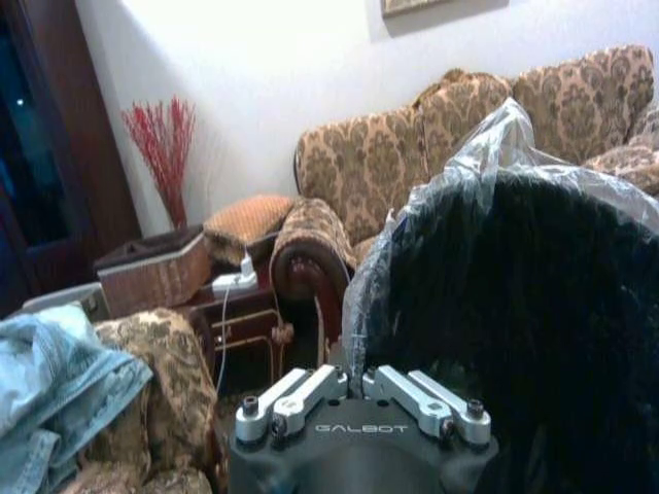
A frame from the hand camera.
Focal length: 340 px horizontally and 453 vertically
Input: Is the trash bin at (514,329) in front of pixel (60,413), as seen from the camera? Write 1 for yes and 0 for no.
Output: 1
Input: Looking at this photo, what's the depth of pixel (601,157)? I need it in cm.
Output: The camera is 171.1 centimetres from pixel (601,157).
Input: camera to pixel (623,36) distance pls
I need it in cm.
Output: Close to 209.5 centimetres.
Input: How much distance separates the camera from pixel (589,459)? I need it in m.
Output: Estimated at 0.253 metres.
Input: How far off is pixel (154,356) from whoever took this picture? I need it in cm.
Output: Maybe 88.0 centimetres.
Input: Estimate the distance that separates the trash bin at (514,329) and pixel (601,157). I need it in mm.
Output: Straight line: 1943 millimetres.
